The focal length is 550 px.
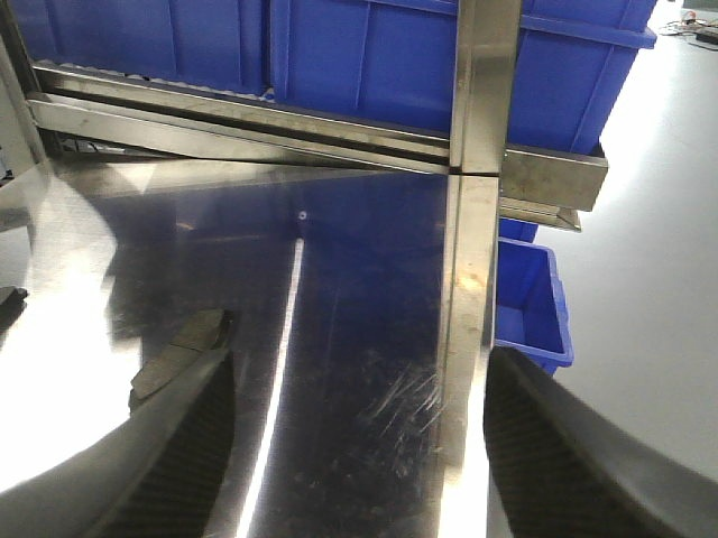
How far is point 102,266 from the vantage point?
54.6 centimetres

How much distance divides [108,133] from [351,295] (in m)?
0.467

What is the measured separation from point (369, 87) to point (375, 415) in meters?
0.493

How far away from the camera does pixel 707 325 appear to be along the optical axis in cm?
158.6

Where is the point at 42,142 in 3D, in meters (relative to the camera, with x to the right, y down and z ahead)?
(-0.447, -0.153, 0.790)

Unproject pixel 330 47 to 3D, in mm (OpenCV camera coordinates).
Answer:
(-37, -268, 732)

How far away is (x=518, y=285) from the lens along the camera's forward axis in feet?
4.343

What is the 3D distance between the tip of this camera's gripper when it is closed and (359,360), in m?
0.318

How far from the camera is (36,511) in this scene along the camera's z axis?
0.204ft

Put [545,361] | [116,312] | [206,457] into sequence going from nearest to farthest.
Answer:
[206,457] → [116,312] → [545,361]

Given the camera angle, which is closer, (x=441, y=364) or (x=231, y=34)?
(x=441, y=364)

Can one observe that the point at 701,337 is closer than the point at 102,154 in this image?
No

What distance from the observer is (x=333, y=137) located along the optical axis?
2.444ft

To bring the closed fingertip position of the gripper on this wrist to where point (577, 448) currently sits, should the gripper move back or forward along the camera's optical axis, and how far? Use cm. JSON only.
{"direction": "back", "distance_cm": 4.1}

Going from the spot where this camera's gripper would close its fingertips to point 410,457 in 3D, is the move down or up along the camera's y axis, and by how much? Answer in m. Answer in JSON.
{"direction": "down", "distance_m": 0.104}

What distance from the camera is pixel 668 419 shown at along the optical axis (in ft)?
4.334

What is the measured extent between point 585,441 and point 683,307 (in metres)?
1.816

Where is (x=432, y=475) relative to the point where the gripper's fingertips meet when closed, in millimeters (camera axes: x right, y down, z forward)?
(46, 111, 229)

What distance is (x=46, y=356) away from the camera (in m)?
0.444

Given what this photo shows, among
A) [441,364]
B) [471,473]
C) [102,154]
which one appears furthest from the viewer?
[102,154]

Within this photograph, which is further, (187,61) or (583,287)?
(583,287)

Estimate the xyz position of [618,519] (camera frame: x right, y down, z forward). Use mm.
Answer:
(31, 32, 67)

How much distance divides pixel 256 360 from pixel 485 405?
1.108 ft

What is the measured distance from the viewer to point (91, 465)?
0.074m

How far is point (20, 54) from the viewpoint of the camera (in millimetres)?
734

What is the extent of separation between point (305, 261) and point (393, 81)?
1.045ft

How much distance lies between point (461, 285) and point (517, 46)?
27.0cm
